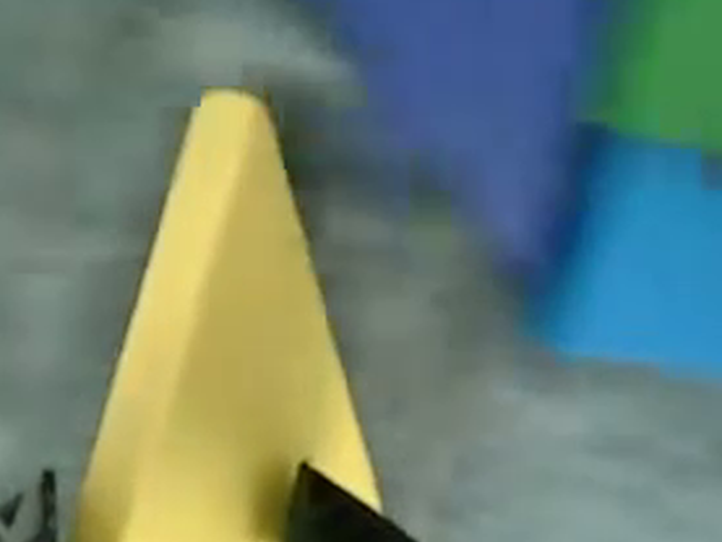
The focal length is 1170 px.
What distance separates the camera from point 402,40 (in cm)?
11.6

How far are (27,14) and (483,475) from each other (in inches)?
2.96

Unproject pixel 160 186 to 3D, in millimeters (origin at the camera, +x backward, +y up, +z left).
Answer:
(-118, 9, 20)

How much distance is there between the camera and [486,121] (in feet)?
0.401

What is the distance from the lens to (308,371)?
12.8cm

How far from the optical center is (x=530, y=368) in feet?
0.451

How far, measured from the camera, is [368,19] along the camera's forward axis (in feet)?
0.376

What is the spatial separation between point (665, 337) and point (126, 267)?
0.201 ft

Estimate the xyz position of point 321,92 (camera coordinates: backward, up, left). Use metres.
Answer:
(-0.119, 0.018, 0.004)

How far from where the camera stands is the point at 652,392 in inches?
5.63

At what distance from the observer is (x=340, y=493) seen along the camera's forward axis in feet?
0.407

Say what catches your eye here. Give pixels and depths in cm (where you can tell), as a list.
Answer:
- light blue triangle (684, 277): 13.6 cm
- yellow triangle (196, 446)

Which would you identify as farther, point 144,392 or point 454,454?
point 454,454

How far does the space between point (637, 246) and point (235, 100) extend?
0.156ft

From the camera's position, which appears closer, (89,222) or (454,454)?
(89,222)

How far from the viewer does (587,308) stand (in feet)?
0.438
